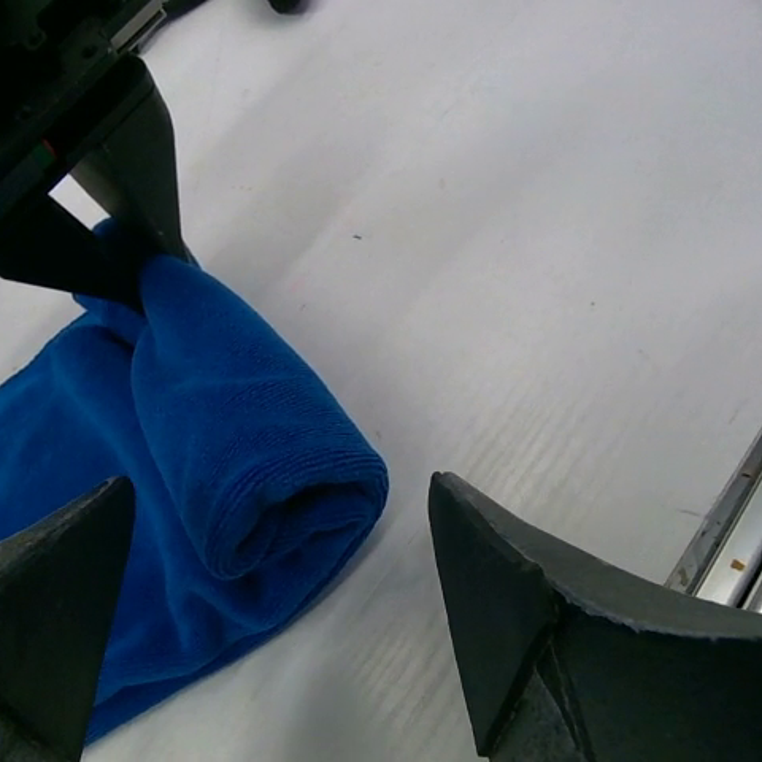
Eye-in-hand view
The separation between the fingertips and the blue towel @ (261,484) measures 8 mm.
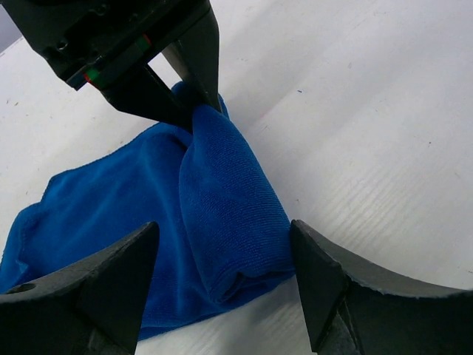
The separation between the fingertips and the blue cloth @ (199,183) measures 27 mm.
